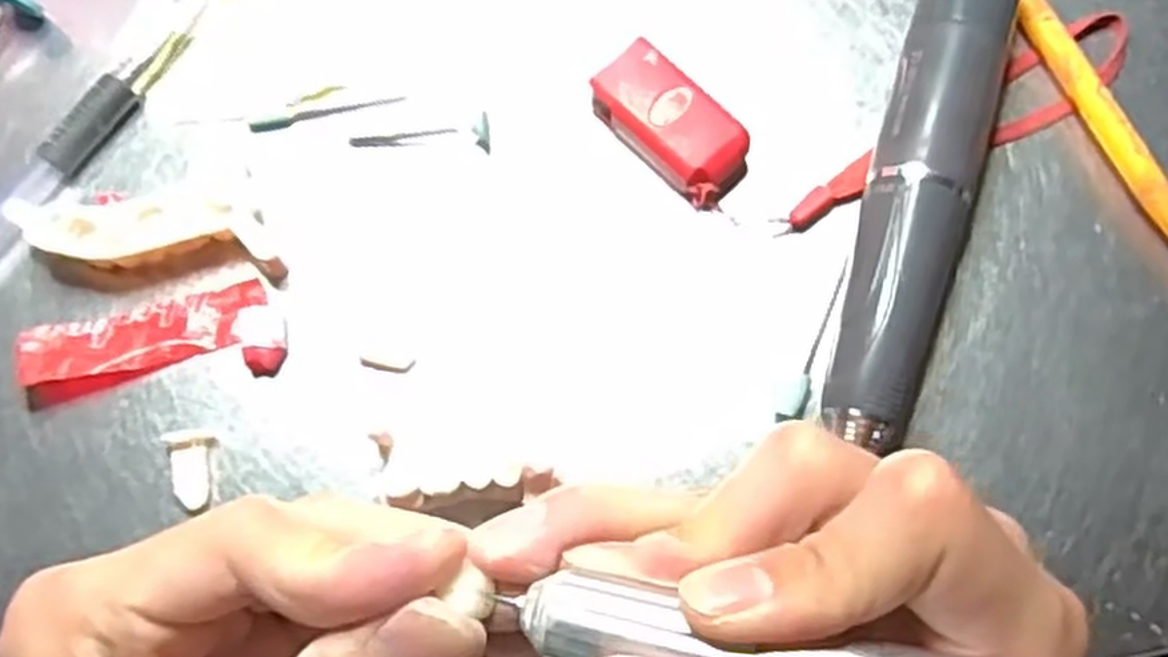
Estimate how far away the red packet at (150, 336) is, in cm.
25.8
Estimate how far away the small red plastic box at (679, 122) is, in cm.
27.1
